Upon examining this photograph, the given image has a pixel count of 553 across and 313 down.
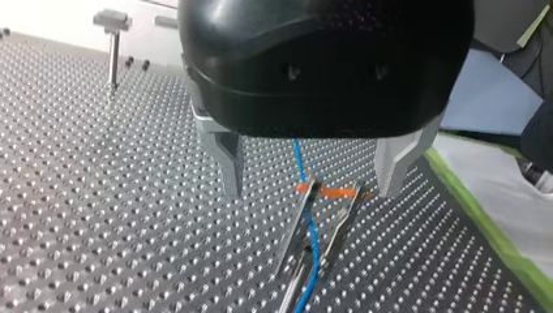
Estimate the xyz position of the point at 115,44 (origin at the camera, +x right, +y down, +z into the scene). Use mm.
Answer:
(-250, -187, 600)

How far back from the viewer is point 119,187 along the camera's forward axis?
0.415 meters

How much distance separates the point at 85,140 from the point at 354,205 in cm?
39.0

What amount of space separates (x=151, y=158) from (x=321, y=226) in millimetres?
219

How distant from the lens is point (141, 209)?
395 millimetres

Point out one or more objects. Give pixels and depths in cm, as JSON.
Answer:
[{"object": "metal clip", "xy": [298, 231], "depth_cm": 20.3}]

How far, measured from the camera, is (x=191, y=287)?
329 millimetres

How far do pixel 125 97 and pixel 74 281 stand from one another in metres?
0.370

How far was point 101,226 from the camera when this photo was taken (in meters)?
0.360

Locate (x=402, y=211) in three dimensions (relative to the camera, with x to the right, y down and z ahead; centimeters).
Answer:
(16.3, 5.8, 53.4)

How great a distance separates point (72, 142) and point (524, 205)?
70.7cm

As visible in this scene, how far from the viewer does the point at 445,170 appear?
2.323 feet

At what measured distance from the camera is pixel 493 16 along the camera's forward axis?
4.231 feet

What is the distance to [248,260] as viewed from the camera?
37.3cm

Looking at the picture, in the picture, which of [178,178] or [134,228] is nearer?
[134,228]

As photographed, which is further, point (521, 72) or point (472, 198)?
point (521, 72)

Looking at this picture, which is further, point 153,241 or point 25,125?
point 25,125

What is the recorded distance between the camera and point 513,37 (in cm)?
129.3
